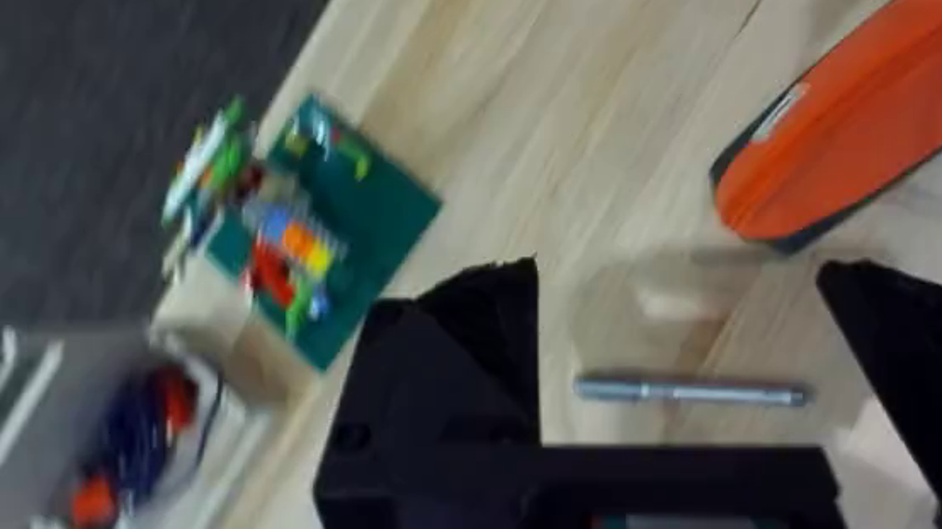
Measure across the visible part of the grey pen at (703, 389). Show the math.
Physical size ≈ 14.2 cm
Endpoints: (573, 386), (806, 393)
Size in pixels = √((806 − 573)² + (393 − 386)²) = 233 px
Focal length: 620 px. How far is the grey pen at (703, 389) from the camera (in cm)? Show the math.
Depth = focal length × physical size / size in pixels = 620 × 14.2 / 233 = 37.8 cm
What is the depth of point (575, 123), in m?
0.444
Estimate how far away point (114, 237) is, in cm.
173.6
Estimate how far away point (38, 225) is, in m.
1.834
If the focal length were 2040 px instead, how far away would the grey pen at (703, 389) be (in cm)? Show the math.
Depth = focal length × physical size / size in pixels = 2040 × 14.2 / 233 = 124.3 cm
